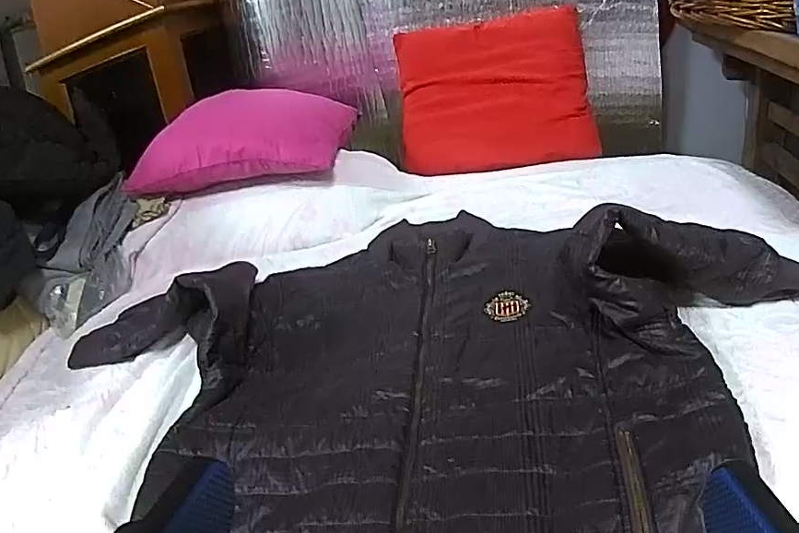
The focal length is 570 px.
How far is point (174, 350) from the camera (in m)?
0.616
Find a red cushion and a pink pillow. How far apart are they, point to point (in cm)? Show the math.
Red cushion: at (492, 94), depth ≈ 107.8 cm
Pink pillow: at (241, 132), depth ≈ 87.0 cm
Gap in the image plane ≈ 44.6 cm
Depth gap = 107.8 − 87.0 = 20.8 cm
Straight-line distance = √(gap in the image plane² + depth gap²) = √(44.6² + 20.8²) = 49.2 cm
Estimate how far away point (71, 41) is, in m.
0.957
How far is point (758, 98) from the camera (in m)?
1.118
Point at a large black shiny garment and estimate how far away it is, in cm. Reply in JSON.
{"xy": [472, 432], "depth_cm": 43.2}
